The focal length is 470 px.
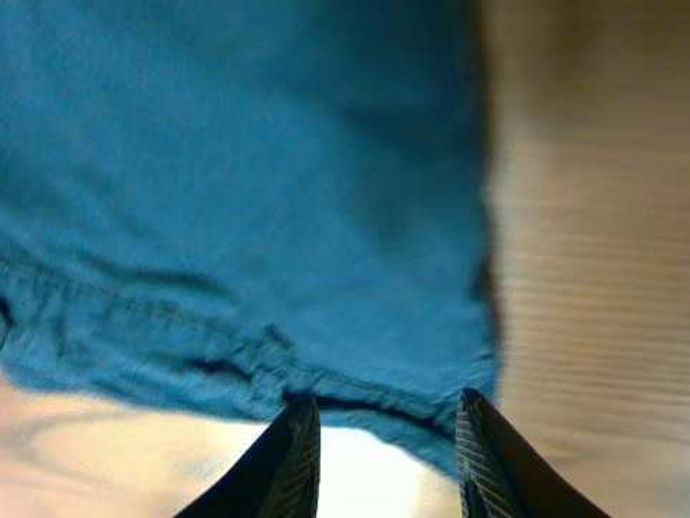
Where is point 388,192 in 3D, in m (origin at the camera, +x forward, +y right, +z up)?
(0.144, 0.014, 0.021)

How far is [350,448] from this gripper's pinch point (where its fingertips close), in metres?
0.13

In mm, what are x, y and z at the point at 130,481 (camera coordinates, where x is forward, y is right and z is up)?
(263, -116, -121)

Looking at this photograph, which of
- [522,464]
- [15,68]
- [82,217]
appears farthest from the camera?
[82,217]

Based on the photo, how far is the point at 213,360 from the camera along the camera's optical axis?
19.9 cm

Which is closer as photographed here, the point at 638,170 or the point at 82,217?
the point at 638,170

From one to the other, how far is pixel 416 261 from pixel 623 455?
0.438 feet

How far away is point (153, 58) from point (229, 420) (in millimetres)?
155

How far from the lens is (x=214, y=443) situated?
0.760ft

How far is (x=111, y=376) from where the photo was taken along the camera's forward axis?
0.21 m

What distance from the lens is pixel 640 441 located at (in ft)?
0.61

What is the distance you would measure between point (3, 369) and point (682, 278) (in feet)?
0.91

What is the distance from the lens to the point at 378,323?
0.17 m

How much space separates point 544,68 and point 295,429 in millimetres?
106

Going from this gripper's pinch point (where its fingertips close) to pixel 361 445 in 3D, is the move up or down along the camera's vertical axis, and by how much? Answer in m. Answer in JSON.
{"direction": "down", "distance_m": 0.052}

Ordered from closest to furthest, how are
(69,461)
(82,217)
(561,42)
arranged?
(561,42), (82,217), (69,461)

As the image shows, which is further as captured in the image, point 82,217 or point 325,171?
point 82,217

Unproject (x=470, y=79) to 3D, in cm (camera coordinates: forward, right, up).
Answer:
(12.2, 3.4, 4.8)

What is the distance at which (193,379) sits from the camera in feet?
0.68

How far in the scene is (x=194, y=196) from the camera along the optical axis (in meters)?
0.16

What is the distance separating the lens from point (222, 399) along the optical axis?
0.21 metres

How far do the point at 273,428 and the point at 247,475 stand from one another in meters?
0.01

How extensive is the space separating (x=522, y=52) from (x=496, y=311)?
0.09 m

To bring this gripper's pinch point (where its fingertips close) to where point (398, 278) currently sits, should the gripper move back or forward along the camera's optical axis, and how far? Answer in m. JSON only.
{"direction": "forward", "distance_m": 0.065}

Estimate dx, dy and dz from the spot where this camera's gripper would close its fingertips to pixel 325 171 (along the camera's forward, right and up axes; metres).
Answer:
(0.049, -0.014, 0.061)

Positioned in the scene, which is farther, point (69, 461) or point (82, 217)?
point (69, 461)

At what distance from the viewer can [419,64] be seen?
0.12 meters
